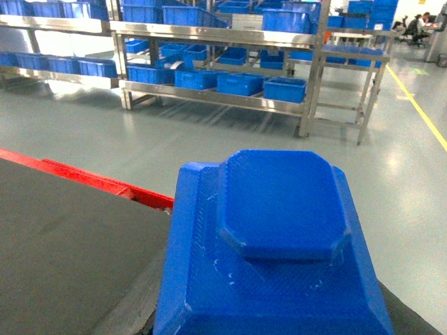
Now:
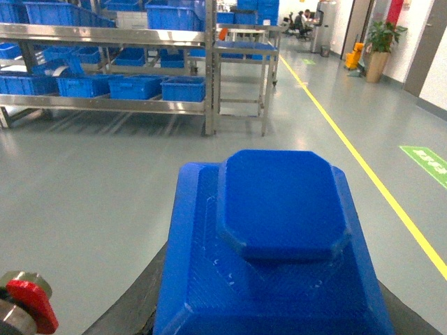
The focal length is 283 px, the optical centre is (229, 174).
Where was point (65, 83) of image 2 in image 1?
[181, 75]
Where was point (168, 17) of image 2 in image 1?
[283, 19]
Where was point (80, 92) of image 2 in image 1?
[192, 84]
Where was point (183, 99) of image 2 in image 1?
[283, 99]
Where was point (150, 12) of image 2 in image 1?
[266, 15]
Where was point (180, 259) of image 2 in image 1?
on the gripper
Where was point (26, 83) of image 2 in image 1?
[151, 73]
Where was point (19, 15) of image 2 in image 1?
[157, 16]
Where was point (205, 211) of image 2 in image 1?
on the gripper
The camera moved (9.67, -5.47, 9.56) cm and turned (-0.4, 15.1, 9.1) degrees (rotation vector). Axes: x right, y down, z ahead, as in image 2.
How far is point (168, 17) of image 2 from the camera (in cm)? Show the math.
Match in image 1: (283, 19)
Lens distortion: small
With the camera's turn undone = (283, 19) rotated by (0.4, -15.1, -9.1) degrees = (183, 16)
Parallax in x = 183 - 168 = 15 px
Pixels from centre = 183 - 229 = -46 px
Depth = (focal length * move right - pixels from centre * move ahead) / parallax = (283 * 9.67 - (-46) * 9.56) / 15 = (2736.61 - (-439.76)) / 15 = 3176.37 / 15 = 211.8 cm
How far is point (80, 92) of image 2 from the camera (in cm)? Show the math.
Match in image 1: (192, 84)
Lens distortion: small
With the camera's turn undone = (192, 84) rotated by (0.4, -15.1, -9.1) degrees = (96, 88)
Parallax in x = 96 - 80 = 16 px
Pixels from centre = 96 - 229 = -133 px
Depth = (focal length * move right - pixels from centre * move ahead) / parallax = (283 * 9.67 - (-133) * 9.56) / 16 = (2736.61 - (-1271.48)) / 16 = 4008.09 / 16 = 250.5 cm
